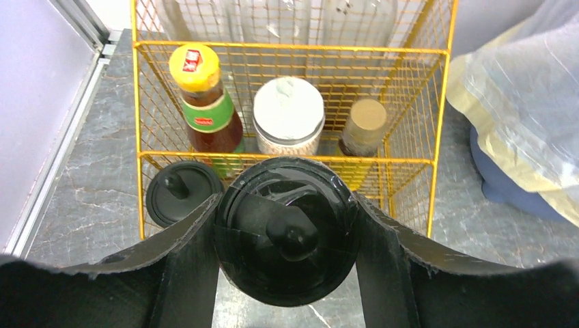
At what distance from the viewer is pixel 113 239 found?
1.228 feet

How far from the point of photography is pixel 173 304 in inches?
3.03

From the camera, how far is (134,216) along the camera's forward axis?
1.257ft

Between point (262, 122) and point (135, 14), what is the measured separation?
0.125 meters

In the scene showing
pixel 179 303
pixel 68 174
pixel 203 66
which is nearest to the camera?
pixel 179 303

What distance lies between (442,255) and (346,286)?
1.025 feet

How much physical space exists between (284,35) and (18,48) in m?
0.397

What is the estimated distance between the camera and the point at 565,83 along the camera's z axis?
22.0 centimetres

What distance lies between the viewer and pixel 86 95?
470 millimetres

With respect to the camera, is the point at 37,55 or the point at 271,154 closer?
the point at 271,154

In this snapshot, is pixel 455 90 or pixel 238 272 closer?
pixel 238 272

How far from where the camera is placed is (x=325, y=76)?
27.0 centimetres

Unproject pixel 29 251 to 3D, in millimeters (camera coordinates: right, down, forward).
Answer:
(-335, 110, 368)

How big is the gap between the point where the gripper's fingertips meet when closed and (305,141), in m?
0.091

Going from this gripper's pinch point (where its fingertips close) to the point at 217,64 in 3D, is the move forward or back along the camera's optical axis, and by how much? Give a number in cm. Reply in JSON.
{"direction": "forward", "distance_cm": 4.8}

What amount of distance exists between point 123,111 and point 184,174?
266 millimetres

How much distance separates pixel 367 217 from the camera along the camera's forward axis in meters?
0.113

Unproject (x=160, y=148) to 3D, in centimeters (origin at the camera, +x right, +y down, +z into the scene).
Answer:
(-19.0, -2.2, 41.5)

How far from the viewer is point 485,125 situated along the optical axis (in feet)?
0.989

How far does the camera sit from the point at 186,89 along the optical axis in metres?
0.200

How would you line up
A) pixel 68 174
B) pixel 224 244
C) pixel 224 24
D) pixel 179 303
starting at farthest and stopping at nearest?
1. pixel 68 174
2. pixel 224 24
3. pixel 224 244
4. pixel 179 303

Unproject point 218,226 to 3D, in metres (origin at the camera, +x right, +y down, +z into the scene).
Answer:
(-0.031, 0.025, 0.120)

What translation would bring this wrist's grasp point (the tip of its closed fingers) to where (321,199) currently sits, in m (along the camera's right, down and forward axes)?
(0.014, -0.005, -0.023)

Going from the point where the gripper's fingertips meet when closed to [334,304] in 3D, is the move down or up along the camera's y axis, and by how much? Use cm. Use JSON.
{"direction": "down", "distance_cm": 14.9}

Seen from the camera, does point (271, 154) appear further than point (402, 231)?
Yes

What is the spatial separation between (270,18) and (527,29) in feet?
0.980

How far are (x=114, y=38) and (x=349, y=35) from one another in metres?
0.458
